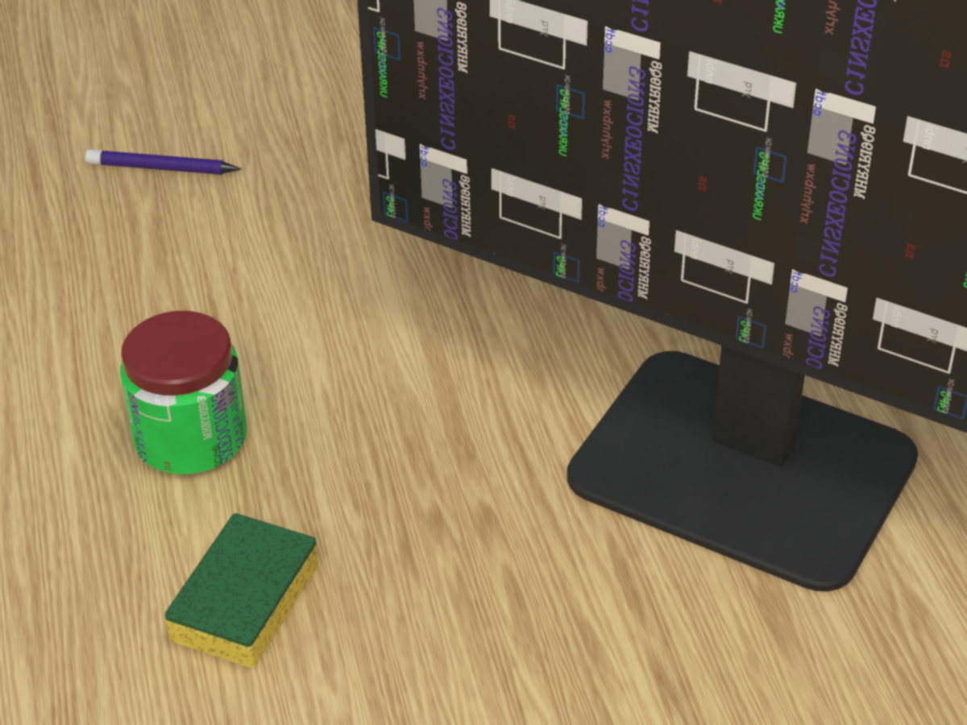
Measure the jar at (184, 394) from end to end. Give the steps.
True size ≈ 11.8 cm
Opposite edges: (168, 311), (199, 471)
Size in the image = √((199 − 168)² + (471 − 311)²) = 163 px
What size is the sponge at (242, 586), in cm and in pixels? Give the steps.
True size ≈ 10.3 cm
Opposite edges: (202, 651), (280, 527)
Size in the image = √((280 − 202)² + (651 − 527)²) = 146 px
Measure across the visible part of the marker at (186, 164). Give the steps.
True size ≈ 13.8 cm
Opposite edges: (85, 156), (241, 169)
Size in the image = √((241 − 85)² + (169 − 156)²) = 157 px
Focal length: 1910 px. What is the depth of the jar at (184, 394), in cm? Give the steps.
Depth = focal length × true size / size in the image = 1910 × 11.8 / 163 = 138.3 cm
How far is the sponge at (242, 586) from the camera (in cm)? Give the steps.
Depth = focal length × true size / size in the image = 1910 × 10.3 / 146 = 134.7 cm
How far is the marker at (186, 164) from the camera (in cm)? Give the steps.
Depth = focal length × true size / size in the image = 1910 × 13.8 / 157 = 167.9 cm
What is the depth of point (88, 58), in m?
1.794
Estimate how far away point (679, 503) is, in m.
1.356
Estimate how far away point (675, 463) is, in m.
1.385
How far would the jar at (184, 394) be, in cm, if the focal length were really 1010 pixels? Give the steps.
Depth = focal length × true size / size in the image = 1010 × 11.8 / 163 = 73.1 cm
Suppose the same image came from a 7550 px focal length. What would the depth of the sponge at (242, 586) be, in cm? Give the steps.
Depth = focal length × true size / size in the image = 7550 × 10.3 / 146 = 532.6 cm
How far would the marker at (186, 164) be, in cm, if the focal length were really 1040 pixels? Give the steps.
Depth = focal length × true size / size in the image = 1040 × 13.8 / 157 = 91.4 cm
